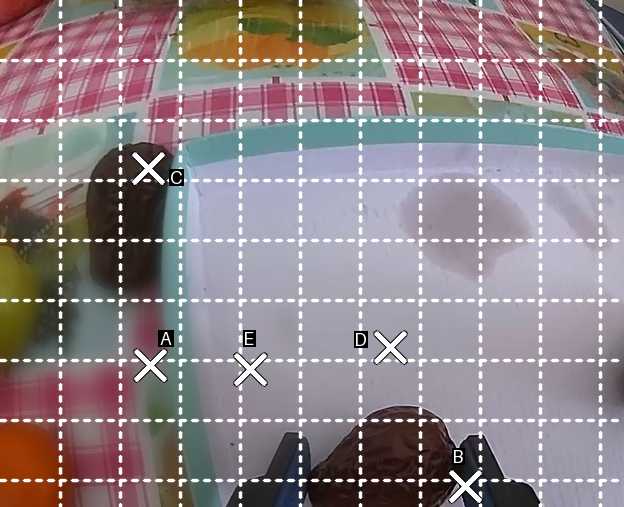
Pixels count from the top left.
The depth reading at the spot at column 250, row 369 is 13.6 centimetres.
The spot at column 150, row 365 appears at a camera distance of 13.8 centimetres.
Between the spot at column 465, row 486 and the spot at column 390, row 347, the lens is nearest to the spot at column 465, row 486.
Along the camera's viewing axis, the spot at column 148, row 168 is 14.1 centimetres out.
